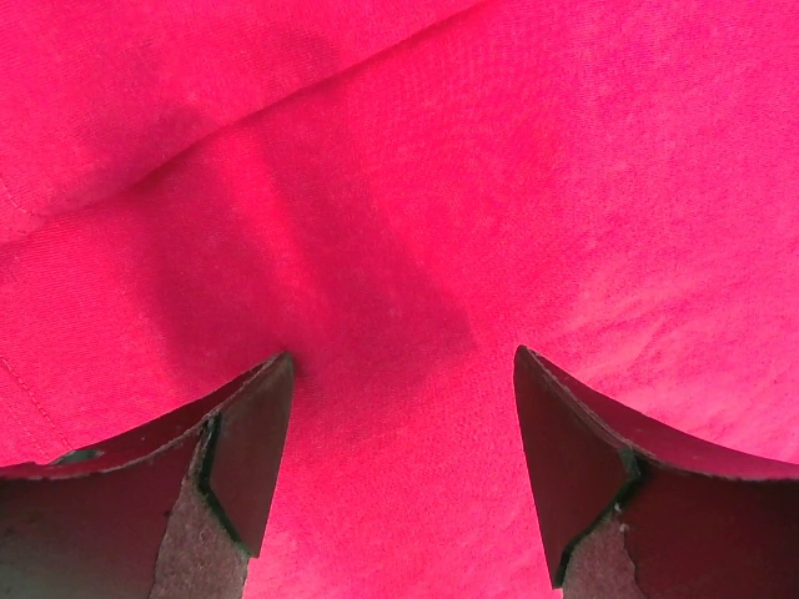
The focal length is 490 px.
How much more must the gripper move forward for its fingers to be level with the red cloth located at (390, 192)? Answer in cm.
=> 3.3 centimetres or so.
